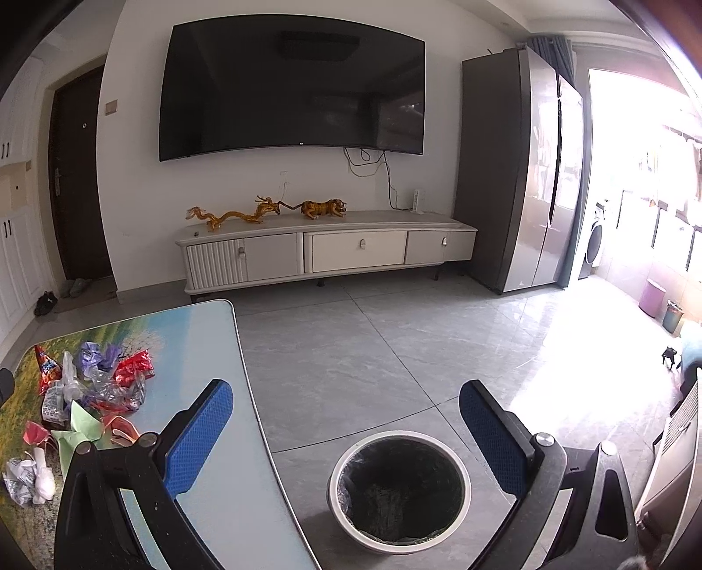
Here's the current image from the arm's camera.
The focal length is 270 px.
> What depth does the camera see the surface at (x=411, y=156) at?
(A) 9.1 ft (B) 5.2 ft
(B) 5.2 ft
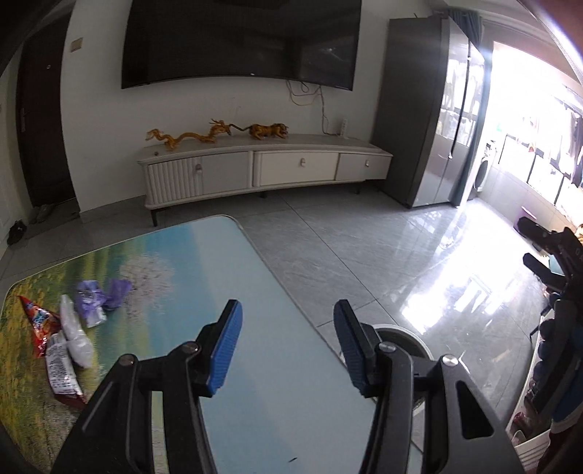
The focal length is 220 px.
> What depth does the camera see the surface at (x=253, y=250) at?
(A) 0.6 ft (B) 1.2 ft (C) 2.3 ft (D) 4.4 ft
(B) 1.2 ft
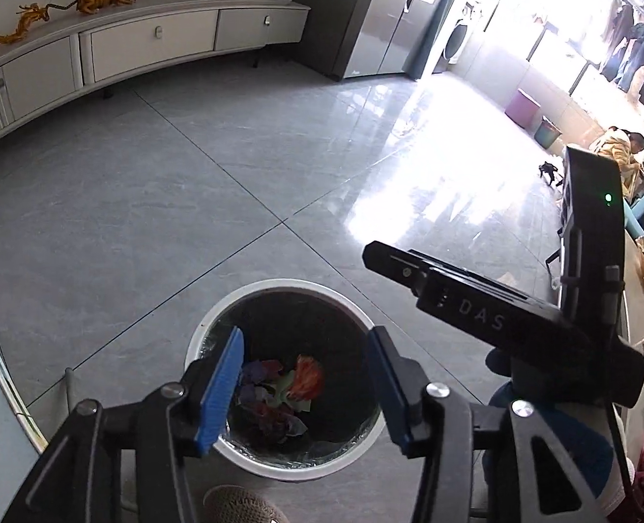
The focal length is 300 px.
> What depth does the camera see the surface at (x=424, y=100) at?
(A) 5.8 ft (B) 3.9 ft
(A) 5.8 ft
